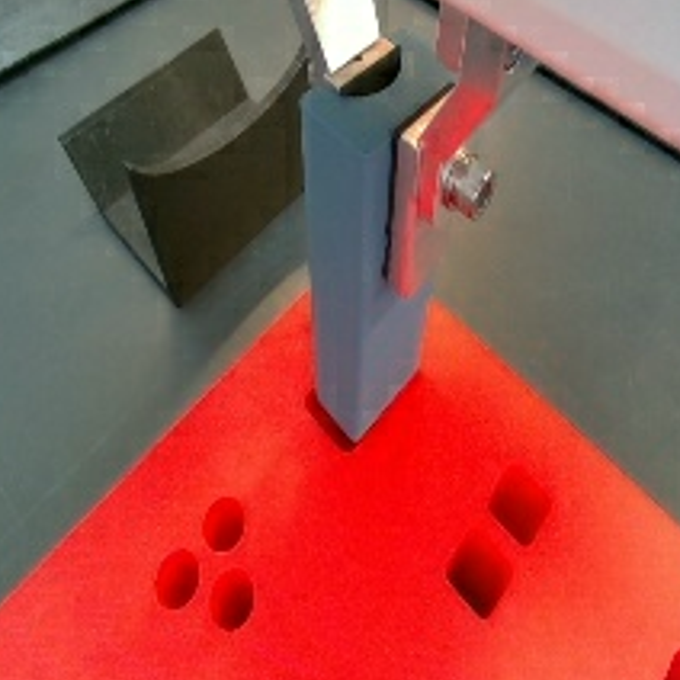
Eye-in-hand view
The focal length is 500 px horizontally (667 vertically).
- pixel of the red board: (434, 633)
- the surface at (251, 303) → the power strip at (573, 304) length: Power strip not visible.
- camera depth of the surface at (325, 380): 187 mm.
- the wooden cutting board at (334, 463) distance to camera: Wooden cutting board not found.
